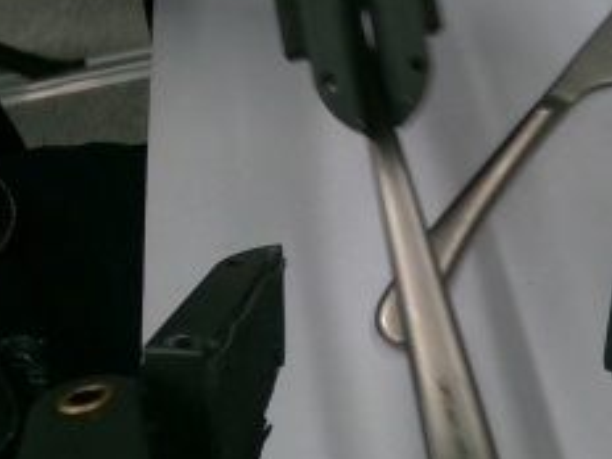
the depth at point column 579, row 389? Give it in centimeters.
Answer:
15.6 centimeters
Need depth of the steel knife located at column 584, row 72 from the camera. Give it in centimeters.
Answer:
21.3 centimeters
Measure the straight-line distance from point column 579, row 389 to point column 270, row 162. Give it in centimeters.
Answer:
13.6 centimeters
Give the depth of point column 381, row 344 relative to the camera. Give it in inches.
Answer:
7.0 inches
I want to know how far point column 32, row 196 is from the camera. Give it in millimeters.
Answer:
332 millimeters
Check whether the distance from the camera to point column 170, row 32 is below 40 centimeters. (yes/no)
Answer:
Yes
